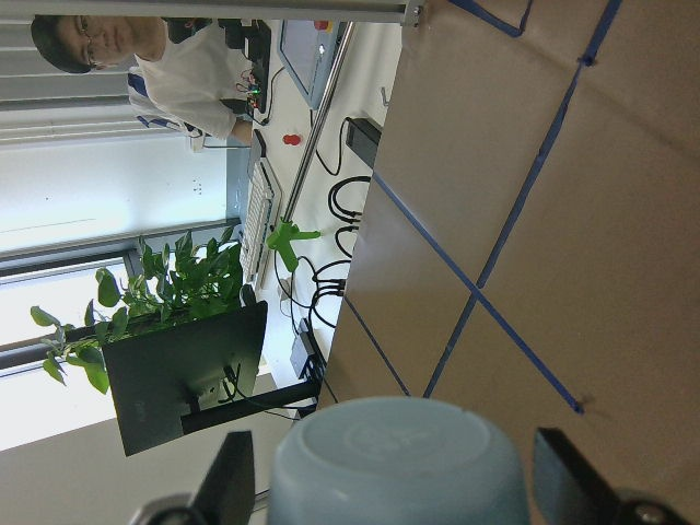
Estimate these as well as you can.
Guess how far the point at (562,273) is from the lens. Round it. 0.45 m.
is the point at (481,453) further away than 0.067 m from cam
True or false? True.
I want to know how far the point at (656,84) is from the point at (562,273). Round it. 0.17 m.
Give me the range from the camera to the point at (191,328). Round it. 0.97 m.
